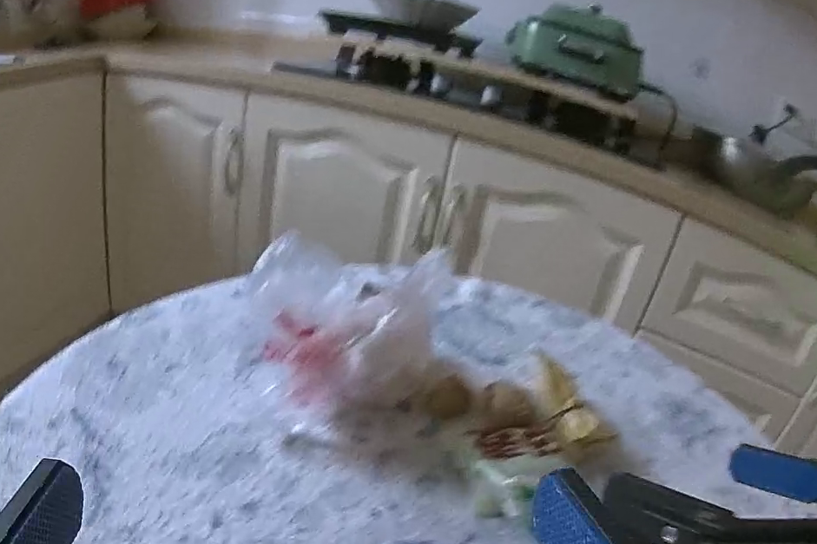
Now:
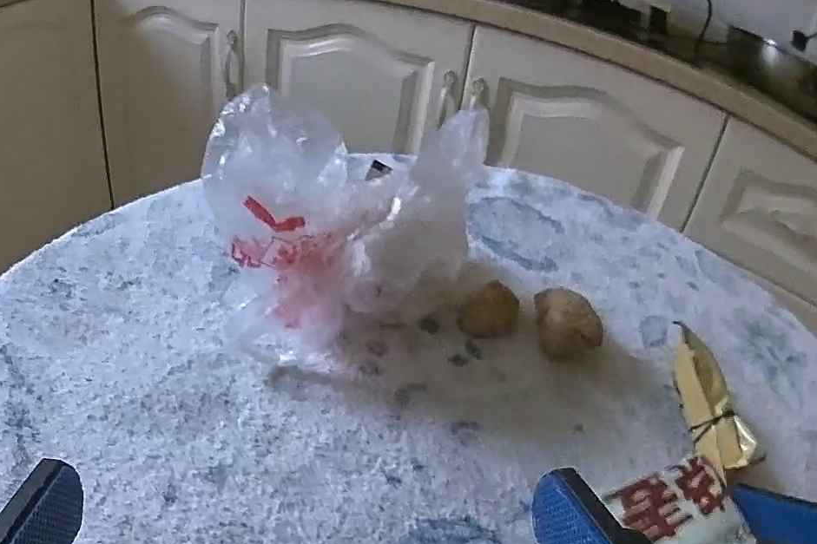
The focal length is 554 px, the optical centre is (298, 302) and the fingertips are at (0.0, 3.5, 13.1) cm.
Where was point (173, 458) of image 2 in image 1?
[217, 495]
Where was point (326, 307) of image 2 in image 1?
[329, 393]
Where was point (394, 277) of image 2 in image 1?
[379, 372]
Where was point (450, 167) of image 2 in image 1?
[422, 291]
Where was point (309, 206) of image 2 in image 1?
[320, 319]
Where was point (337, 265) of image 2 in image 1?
[338, 363]
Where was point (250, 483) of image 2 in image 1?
[274, 514]
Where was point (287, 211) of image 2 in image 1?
[305, 323]
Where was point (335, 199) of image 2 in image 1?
[337, 315]
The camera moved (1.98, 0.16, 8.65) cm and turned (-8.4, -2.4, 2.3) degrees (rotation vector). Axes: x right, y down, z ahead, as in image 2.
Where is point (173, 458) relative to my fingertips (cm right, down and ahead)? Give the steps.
Match in image 1: (217, 495)
Lens distortion: small
With the camera's turn undone = (217, 495) rotated by (8.4, 2.4, -2.3) degrees = (249, 410)
Shift in x = 249 − 173 = 76 px
Pixels from centre = 249 − 298 = -49 px
Depth = (focal length × move right − pixels from centre × move ahead) ÷ shift = (554 × 1.98 − (-49) × 8.65) ÷ 76 = (1096.92 − (-423.85)) ÷ 76 = 1520.77 ÷ 76 = 20.0 cm
Right of the camera ≈ -4.7 cm
Down from the camera ≈ 5.9 cm
From the fingertips = (right, down, depth) − fingertips = (-4.7, 5.9, 20.0) − (0.0, 3.5, 13.1) = (-4.7, 2.4, 6.9) cm
Between the fingers? no
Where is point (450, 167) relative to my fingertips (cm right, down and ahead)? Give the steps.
Match in image 1: (422, 291)
Lens distortion: too large to triangulate
Depth by eye ≈ 22.9 cm
Right of the camera ≈ 6.6 cm
Down from the camera ≈ -5.9 cm
From the fingertips = (right, down, depth) − fingertips = (6.6, -5.9, 22.9) − (0.0, 3.5, 13.1) = (6.6, -9.4, 9.8) cm
Between the fingers? no
